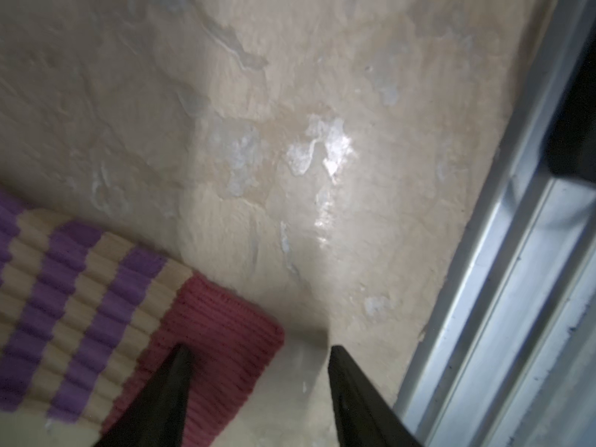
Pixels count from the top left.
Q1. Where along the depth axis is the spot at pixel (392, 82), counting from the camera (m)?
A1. 0.080 m.

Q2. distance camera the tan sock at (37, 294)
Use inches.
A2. 2.9 in.

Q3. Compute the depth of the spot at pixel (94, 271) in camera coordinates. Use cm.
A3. 7.6 cm.

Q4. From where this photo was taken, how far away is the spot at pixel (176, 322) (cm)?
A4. 8.3 cm.

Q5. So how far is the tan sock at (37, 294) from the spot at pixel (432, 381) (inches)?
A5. 6.0 in.

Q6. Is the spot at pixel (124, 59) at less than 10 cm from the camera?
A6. Yes.

